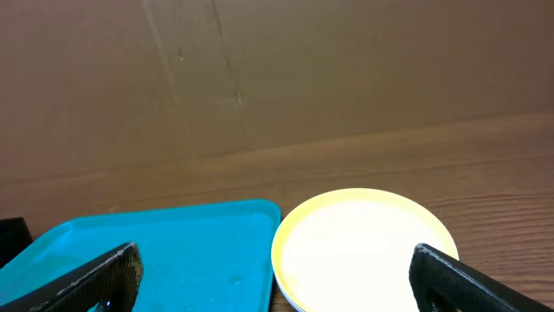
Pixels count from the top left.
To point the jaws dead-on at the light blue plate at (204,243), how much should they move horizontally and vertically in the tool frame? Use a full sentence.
It's 9.9 cm to the left and 20.2 cm down in the gripper's frame.
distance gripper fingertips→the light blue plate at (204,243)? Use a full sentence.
Measured from the fingertips, the light blue plate at (204,243) is 32.3 cm away.
